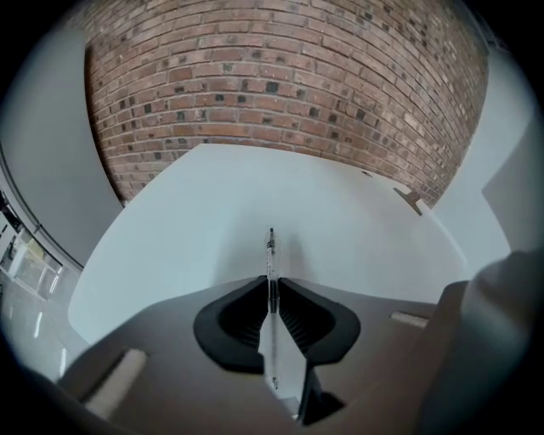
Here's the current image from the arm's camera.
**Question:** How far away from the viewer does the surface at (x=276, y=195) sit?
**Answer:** 252 mm

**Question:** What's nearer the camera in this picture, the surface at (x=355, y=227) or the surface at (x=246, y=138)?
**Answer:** the surface at (x=355, y=227)

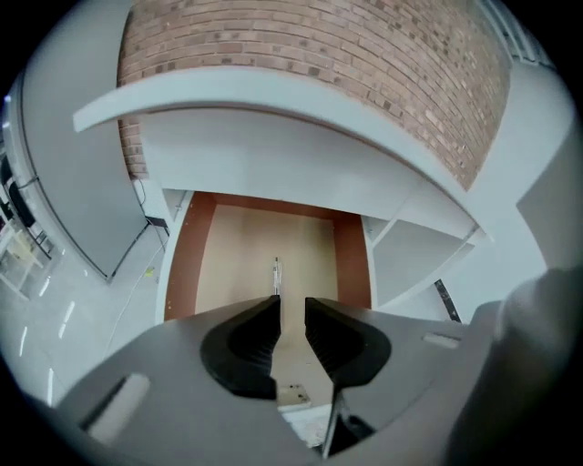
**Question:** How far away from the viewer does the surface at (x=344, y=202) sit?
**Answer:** 151 mm

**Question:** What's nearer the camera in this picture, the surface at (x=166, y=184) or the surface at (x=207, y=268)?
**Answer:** the surface at (x=166, y=184)

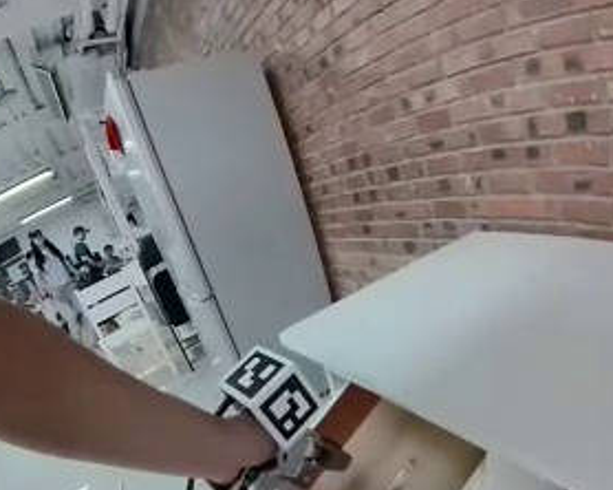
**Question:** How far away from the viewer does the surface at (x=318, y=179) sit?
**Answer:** 1404 mm

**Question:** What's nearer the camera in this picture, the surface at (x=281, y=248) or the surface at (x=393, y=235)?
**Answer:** the surface at (x=393, y=235)

